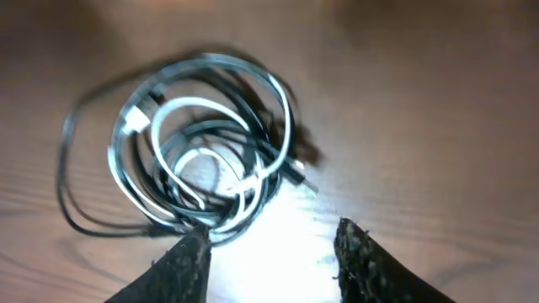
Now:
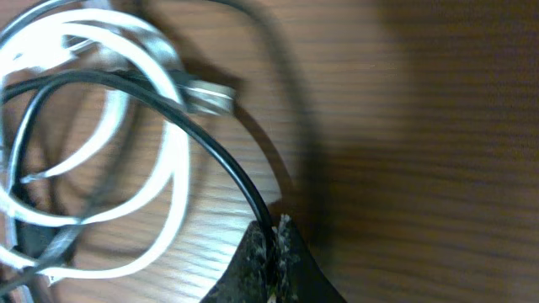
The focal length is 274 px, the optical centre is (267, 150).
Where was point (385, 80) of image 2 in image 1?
[307, 75]
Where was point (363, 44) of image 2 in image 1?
[297, 56]
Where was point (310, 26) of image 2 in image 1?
[271, 46]
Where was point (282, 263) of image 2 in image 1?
on the gripper
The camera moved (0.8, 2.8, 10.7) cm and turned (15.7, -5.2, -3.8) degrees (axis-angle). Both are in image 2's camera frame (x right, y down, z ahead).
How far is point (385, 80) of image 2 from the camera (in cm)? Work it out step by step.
In image 1: (307, 75)
Lens distortion: small
With the camera's turn undone = (307, 75) rotated by (-15.7, 5.2, 3.8) degrees = (333, 155)
Shift in y = 155 − 80 = 75 px
Pixels from centre = 155 − 150 = 5 px
Depth = (focal length × move down − pixels from centre × move ahead) ÷ shift = (274 × 2.8 − 5 × 10.7) ÷ 75 = (767.2 − 53.5) ÷ 75 = 713.7 ÷ 75 = 9.5 cm
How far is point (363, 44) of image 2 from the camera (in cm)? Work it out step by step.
In image 1: (297, 56)
Lens distortion: small
With the camera's turn undone = (297, 56) rotated by (-15.7, 5.2, 3.8) degrees = (324, 137)
Shift in y = 137 − 44 = 93 px
Pixels from centre = 137 − 150 = -13 px
Depth = (focal length × move down − pixels from centre × move ahead) ÷ shift = (274 × 2.8 − (-13) × 10.7) ÷ 93 = (767.2 − (-139.1)) ÷ 93 = 906.3 ÷ 93 = 9.7 cm
